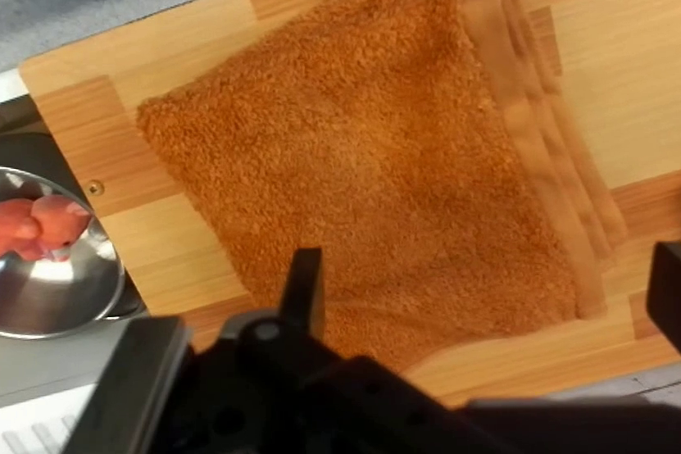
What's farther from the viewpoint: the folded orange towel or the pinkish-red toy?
The pinkish-red toy
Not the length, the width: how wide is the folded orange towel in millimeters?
136mm
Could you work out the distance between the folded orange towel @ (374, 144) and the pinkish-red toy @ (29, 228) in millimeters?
227mm
